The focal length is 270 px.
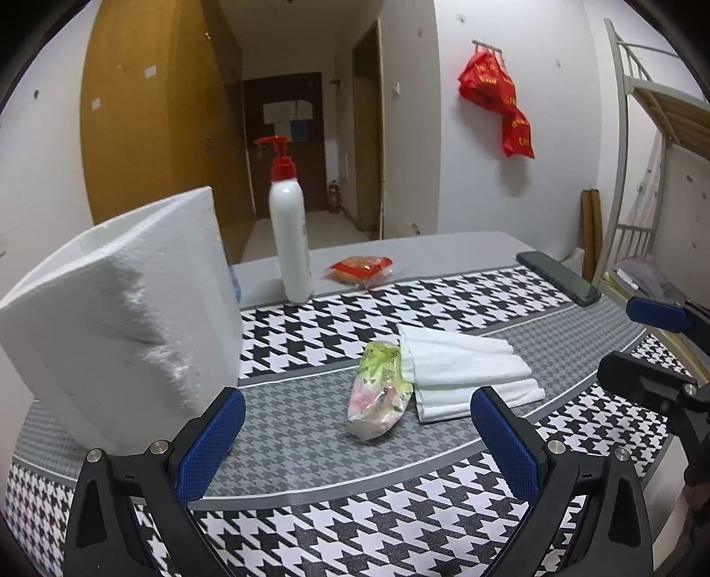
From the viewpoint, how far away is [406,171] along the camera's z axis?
151.2 centimetres

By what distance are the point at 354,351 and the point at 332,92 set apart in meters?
3.81

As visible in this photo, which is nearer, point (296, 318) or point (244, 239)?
point (296, 318)

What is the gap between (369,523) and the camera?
128 millimetres

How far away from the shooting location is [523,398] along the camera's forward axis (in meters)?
0.19

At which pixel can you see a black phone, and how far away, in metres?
[559, 278], 0.344 metres

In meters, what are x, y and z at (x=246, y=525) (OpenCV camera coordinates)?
(-0.070, 0.137, 0.122)

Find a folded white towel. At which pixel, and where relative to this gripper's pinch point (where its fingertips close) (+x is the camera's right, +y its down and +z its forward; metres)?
(466,373), offset (0.088, 0.017, 0.073)

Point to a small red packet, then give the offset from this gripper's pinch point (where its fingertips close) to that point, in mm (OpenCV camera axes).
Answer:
(360,269), offset (4, -86, 223)

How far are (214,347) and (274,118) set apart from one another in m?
3.73

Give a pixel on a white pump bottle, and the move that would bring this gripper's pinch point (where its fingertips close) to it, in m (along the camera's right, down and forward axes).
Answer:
(289,222), offset (-0.072, -0.127, 0.144)

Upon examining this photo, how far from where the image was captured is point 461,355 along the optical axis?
8.47 inches

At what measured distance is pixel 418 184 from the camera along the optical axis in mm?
1417

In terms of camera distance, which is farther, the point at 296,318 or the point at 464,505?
the point at 296,318

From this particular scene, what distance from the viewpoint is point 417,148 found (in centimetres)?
130.9

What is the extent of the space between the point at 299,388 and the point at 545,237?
1.96 meters

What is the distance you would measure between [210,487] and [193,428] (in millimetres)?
118

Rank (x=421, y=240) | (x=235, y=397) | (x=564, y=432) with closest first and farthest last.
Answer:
(x=235, y=397)
(x=564, y=432)
(x=421, y=240)

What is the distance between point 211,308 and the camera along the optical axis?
190 millimetres

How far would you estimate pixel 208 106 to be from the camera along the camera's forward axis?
4.322 feet

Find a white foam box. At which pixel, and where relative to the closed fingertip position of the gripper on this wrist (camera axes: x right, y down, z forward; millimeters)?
(124, 311), offset (-101, -34, -43)

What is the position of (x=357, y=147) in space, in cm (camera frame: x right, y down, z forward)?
(0.4, -158.4, 234.2)
